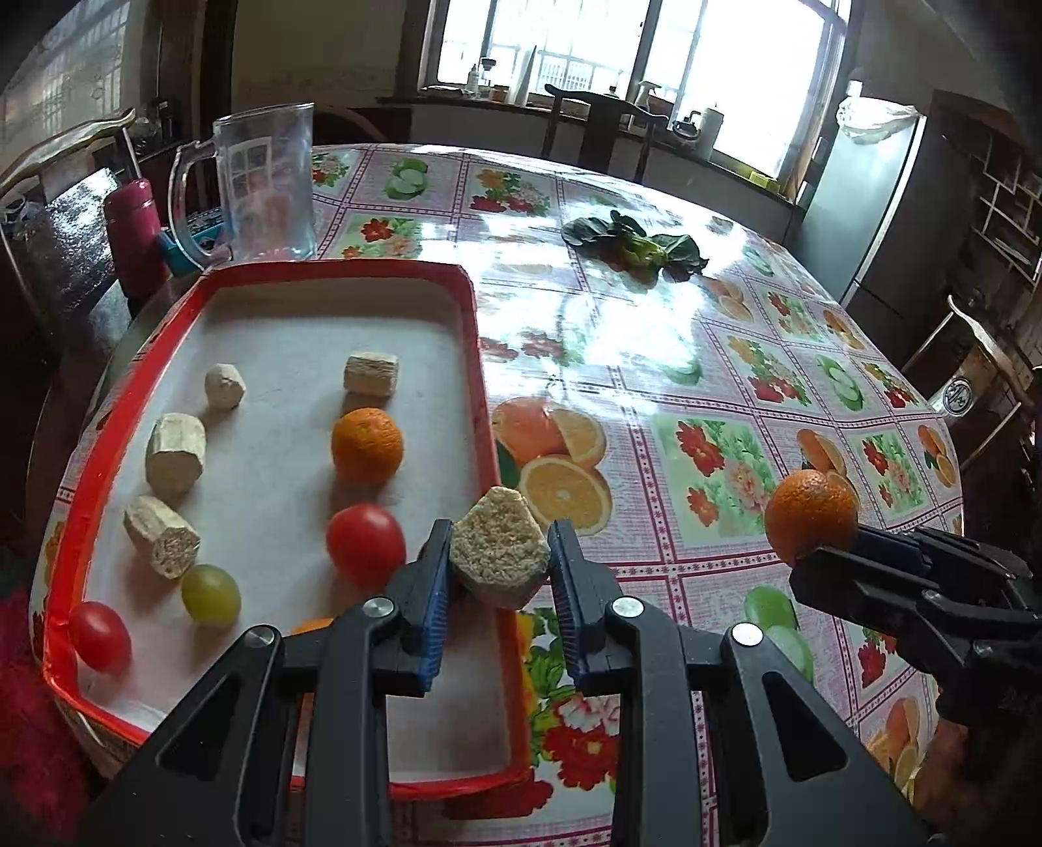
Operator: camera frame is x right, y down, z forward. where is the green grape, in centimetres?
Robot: (-10.7, 6.1, 11.0)
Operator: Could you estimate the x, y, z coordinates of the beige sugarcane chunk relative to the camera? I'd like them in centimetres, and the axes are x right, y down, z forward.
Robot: (-0.1, 3.3, 10.2)
